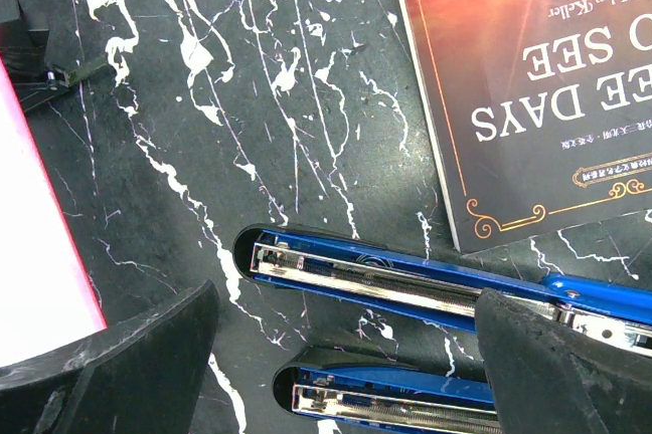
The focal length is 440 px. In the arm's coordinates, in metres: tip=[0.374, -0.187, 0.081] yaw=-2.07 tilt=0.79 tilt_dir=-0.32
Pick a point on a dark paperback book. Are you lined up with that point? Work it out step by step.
Dark paperback book: at (605, 98)
Where the gripper would land if lowered vertically: (360, 275)
Offset right in the image ≈ 0.097 m
Offset up in the image ≈ 0.072 m
Image right, in the arm's axes = (cos(yaw), sin(yaw)) = (cos(-2.07), sin(-2.07)) = (-0.479, -0.878)
Image up, in the arm's axes = (-sin(yaw), cos(yaw)) = (0.878, -0.479)
Move = offset right * image right + offset up * image up = 0.097 * (-0.479, -0.878) + 0.072 * (0.878, -0.479) = (0.017, -0.120) m
Goal = tip + move = (0.374, -0.187) + (0.017, -0.120) = (0.391, -0.307) m
Length of the move = sqrt(0.017^2 + (-0.120)^2) = 0.121 m
Lined up (within 0.02 m)? 0.121 >= 0.02, so no
